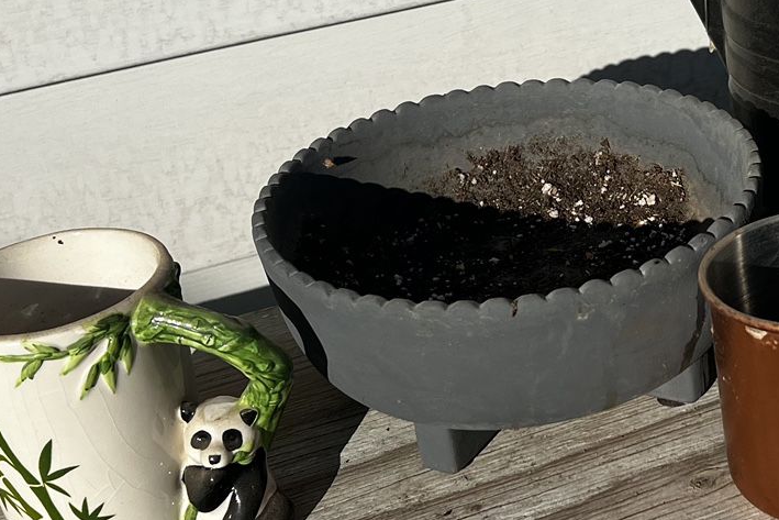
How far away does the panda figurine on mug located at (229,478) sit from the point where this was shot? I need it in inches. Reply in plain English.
From where the picture was taken, the panda figurine on mug located at (229,478) is about 31.4 in away.

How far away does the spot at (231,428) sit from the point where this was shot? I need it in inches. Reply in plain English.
From where the picture was taken, the spot at (231,428) is about 31.2 in away.

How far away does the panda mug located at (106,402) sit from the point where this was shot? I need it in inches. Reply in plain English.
From where the picture was taken, the panda mug located at (106,402) is about 30.2 in away.

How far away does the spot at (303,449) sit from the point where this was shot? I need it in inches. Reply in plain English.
From where the picture was taken, the spot at (303,449) is about 34.5 in away.

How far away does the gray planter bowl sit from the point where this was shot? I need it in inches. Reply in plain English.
From where the picture was taken, the gray planter bowl is about 30.1 in away.

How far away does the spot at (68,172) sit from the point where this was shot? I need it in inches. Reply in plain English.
From where the picture was taken, the spot at (68,172) is about 41.0 in away.

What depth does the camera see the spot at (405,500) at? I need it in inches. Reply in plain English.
Looking through the camera, the spot at (405,500) is about 33.0 in away.

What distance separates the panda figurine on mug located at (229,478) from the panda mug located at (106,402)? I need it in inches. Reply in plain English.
A string stretched from the panda figurine on mug located at (229,478) to the panda mug located at (106,402) would measure 2.2 in.

